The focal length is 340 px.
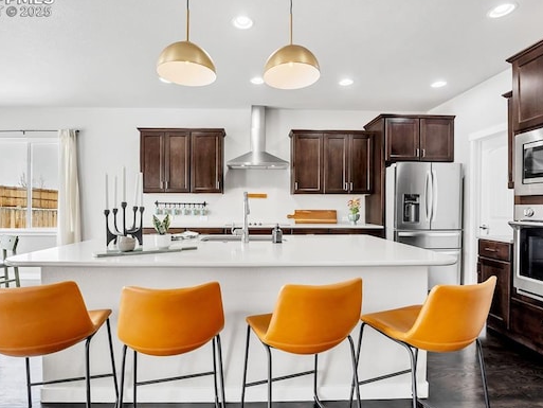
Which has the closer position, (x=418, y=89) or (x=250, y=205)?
(x=418, y=89)

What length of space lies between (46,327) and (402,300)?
1.86m

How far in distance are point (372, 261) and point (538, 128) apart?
6.24 feet

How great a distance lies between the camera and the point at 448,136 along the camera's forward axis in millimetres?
4676

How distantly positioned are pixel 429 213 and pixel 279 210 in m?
2.09

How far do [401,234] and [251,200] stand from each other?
7.26 feet

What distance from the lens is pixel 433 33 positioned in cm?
298

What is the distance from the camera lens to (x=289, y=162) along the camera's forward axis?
17.2 ft

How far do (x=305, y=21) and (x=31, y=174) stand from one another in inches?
190

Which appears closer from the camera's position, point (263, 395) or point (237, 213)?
point (263, 395)

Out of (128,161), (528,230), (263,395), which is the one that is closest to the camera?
(263,395)

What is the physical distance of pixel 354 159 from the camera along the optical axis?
16.6 feet

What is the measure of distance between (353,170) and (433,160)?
1059 millimetres

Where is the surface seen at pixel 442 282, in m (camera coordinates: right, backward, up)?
(2.15, -4.35, -0.98)

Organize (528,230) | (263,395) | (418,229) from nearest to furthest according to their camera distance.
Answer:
(263,395) → (528,230) → (418,229)

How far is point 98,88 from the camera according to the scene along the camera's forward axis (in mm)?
4265

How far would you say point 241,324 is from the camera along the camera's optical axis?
2009 mm

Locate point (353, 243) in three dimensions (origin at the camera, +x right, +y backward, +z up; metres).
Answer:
(0.61, -2.59, -0.30)

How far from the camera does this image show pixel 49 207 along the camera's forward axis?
523cm

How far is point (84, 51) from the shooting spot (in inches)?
127

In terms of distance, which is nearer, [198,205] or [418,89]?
[418,89]

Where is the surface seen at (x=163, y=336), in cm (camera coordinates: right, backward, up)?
(-46, -142, -56)

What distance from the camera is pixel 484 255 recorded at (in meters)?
3.23
